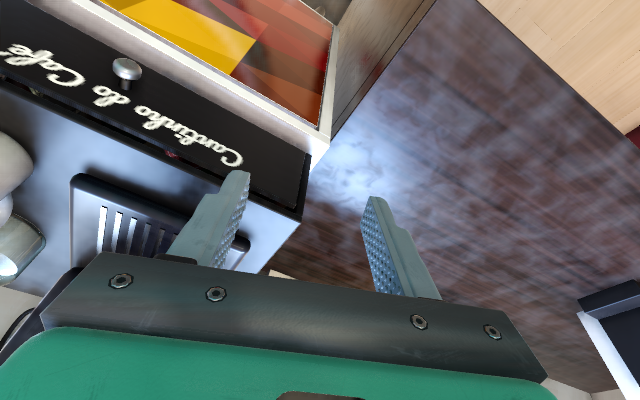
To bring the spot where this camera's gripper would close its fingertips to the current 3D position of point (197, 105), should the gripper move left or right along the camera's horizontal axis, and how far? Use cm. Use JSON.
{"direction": "left", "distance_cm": 10.1}

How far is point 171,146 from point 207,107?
66 mm

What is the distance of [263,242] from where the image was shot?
0.270 metres

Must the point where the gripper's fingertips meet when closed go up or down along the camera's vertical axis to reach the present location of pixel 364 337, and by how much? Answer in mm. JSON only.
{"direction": "down", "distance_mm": 32}

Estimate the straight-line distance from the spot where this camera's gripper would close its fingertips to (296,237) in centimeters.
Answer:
37.5

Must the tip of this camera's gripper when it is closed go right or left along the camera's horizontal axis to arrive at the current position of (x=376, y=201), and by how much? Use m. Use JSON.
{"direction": "right", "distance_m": 0.037}

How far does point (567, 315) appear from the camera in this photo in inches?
25.69

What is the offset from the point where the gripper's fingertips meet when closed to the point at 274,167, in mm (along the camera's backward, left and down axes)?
(-99, 34, -29)

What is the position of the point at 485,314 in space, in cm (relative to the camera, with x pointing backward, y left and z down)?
(-8.3, -4.6, 3.2)

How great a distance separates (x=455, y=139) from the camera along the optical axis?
37.3 centimetres

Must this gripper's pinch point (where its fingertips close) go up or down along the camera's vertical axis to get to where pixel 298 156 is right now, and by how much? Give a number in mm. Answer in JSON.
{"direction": "up", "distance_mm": 43}

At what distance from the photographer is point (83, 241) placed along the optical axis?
0.858ft

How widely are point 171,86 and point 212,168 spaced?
0.093 metres

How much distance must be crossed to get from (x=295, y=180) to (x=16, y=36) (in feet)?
0.721

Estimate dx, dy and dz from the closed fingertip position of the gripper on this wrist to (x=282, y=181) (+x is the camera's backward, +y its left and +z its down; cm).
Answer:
(-9.3, 2.6, -1.6)

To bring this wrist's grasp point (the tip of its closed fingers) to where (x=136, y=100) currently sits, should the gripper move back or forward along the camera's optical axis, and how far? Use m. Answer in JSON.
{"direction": "forward", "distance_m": 0.061}

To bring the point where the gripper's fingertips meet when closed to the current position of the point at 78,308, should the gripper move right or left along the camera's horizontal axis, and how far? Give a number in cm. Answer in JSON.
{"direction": "left", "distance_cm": 4.1}

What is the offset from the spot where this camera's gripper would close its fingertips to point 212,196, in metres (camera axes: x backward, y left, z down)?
(0.039, 0.039, -0.001)

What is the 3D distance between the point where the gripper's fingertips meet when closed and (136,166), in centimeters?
14.2

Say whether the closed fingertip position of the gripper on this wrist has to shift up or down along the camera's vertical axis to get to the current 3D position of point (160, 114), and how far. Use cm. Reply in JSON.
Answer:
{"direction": "up", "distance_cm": 6.6}
